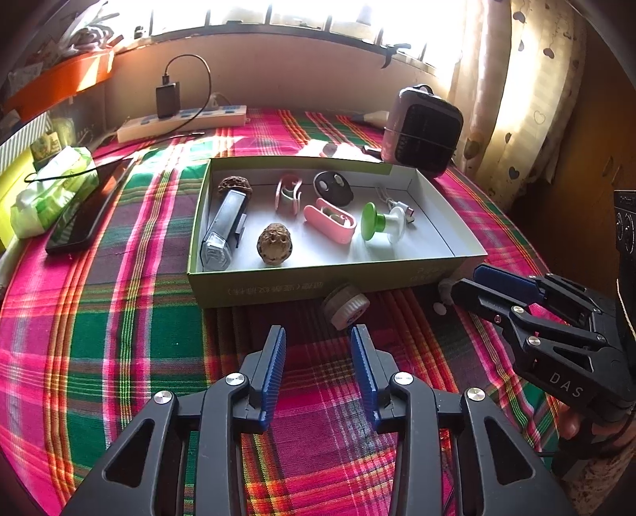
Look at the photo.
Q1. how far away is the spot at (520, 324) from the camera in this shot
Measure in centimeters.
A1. 9.2 cm

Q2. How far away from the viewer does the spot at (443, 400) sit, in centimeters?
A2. 6.7 cm

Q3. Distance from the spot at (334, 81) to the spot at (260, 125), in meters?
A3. 0.255 m

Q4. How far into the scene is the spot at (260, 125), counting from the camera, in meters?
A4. 0.383 m

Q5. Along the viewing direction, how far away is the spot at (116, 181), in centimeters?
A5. 20.0 cm

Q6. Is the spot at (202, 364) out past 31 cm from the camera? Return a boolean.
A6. false

